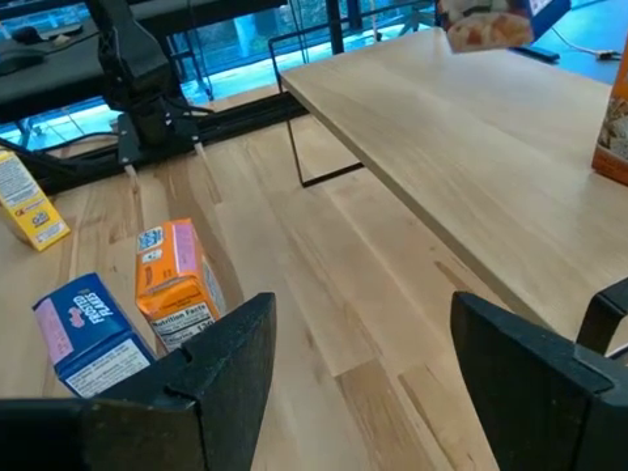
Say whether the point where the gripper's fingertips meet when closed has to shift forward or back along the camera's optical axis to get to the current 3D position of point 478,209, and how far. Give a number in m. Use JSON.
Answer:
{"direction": "forward", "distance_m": 0.122}

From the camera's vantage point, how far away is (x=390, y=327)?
1.179 ft

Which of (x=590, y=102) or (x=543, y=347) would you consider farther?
(x=590, y=102)

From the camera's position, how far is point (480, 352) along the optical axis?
0.087 meters

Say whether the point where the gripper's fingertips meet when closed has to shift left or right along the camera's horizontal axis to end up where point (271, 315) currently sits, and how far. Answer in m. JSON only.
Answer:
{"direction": "left", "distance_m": 0.024}

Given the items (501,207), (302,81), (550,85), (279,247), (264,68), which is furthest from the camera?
(264,68)

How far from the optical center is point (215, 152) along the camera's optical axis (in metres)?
0.664

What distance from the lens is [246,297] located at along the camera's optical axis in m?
0.416

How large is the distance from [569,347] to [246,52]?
3.629 meters

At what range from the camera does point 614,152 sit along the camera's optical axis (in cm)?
22.1

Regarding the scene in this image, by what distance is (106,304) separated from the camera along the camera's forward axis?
257 mm

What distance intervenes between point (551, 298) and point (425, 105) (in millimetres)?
207

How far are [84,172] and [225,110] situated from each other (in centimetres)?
24.1

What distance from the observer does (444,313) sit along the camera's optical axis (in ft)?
1.182

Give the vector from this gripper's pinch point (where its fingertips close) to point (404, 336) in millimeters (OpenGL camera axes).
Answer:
(61, -65, -241)

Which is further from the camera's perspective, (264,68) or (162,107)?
(264,68)

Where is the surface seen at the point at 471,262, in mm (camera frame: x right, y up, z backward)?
(79, -13, -210)

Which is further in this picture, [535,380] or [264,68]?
[264,68]

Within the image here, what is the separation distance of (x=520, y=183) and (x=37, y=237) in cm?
53.8

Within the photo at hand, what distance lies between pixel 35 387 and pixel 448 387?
348mm

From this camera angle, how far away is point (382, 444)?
287 mm

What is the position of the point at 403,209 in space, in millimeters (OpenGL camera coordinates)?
(102, 29, -479)

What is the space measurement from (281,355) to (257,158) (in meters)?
0.345

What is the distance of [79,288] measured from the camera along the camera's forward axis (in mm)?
271

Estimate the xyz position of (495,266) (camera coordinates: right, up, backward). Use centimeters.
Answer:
(8.6, -1.4, -19.8)

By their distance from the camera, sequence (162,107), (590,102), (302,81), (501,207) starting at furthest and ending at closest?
1. (162,107)
2. (302,81)
3. (590,102)
4. (501,207)

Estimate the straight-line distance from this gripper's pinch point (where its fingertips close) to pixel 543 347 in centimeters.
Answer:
4.5
